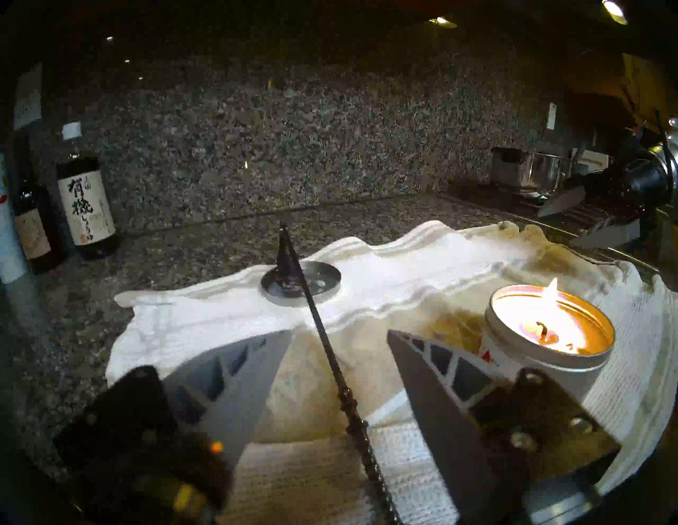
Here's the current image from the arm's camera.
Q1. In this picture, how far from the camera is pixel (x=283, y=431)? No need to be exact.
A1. 132 mm

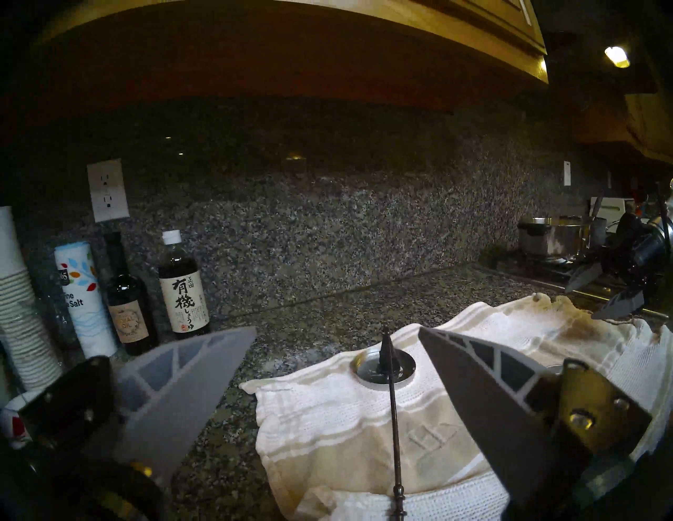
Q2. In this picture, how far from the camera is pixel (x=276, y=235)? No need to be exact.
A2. 549 mm

